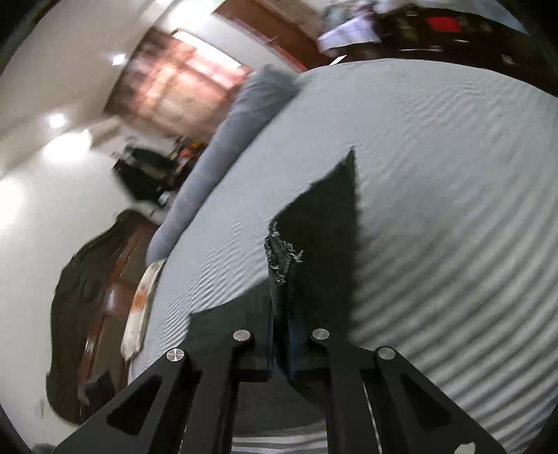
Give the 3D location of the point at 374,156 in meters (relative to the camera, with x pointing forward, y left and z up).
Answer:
(0.248, -0.128, 0.106)

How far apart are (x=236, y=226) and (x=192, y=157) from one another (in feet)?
9.178

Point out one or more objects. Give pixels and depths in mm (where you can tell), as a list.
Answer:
- pants (321, 244)
- sheet (453, 174): 145 mm

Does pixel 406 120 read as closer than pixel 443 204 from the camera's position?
No

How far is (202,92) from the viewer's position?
2.636m

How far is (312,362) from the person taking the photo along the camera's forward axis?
0.065 meters

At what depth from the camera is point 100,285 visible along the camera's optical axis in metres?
1.291

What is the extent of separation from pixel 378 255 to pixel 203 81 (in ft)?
11.724

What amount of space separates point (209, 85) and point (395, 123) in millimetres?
3418

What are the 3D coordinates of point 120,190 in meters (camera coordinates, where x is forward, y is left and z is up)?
(2.033, 1.866, 0.557)

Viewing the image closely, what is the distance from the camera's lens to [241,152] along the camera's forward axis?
3.186 ft

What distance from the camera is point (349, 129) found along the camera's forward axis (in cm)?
32.7

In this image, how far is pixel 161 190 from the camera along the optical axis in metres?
2.321

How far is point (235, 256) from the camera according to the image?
0.430 metres

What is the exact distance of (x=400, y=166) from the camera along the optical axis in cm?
20.5

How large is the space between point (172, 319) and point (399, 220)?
0.675m

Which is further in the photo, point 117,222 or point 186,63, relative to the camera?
point 186,63

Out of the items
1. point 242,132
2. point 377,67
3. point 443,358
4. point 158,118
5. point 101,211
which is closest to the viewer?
point 443,358
